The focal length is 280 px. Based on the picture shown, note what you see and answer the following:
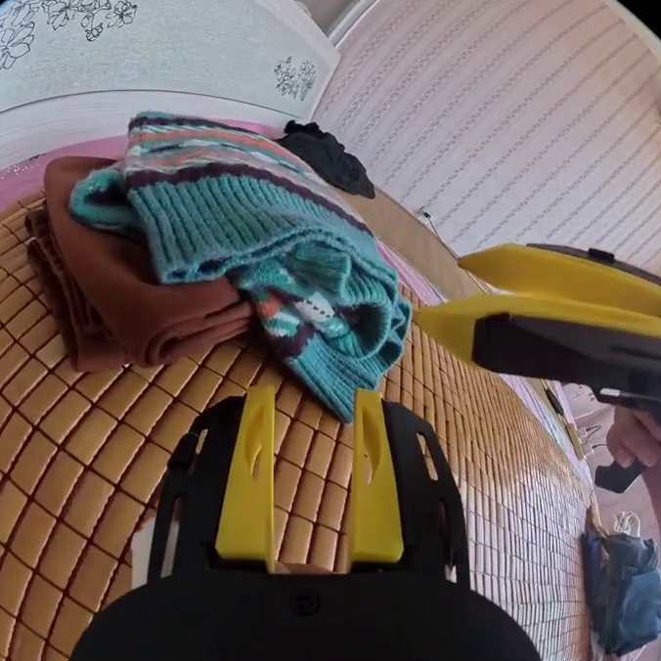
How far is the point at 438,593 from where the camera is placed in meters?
0.038

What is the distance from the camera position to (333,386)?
0.871 feet

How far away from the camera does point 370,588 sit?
39mm

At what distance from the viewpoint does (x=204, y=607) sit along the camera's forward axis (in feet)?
0.104

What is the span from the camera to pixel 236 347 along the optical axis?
237 mm

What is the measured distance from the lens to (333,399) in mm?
262
